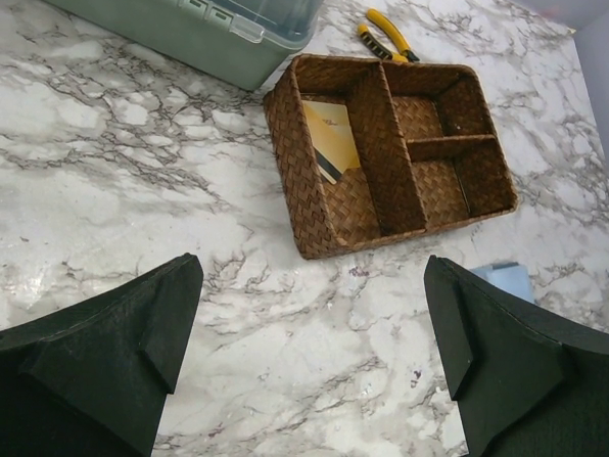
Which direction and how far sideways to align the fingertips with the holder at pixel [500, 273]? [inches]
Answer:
Roughly 9.1 inches to the right for the holder at pixel [500, 273].
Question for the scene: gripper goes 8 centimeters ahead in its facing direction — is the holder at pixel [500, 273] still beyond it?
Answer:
Yes.
